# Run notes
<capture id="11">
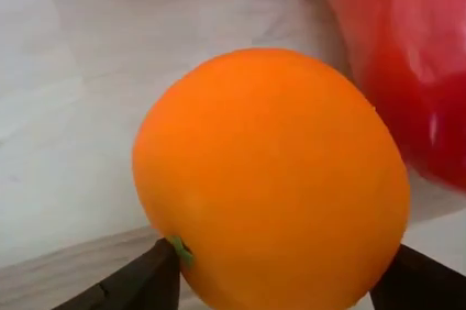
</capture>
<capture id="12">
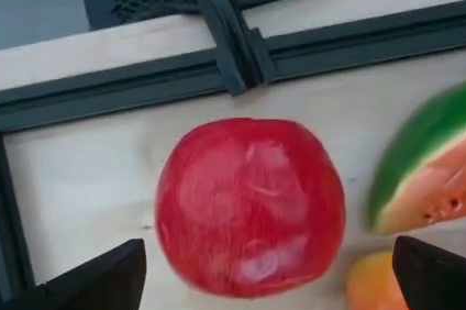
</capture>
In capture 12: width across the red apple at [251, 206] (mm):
75
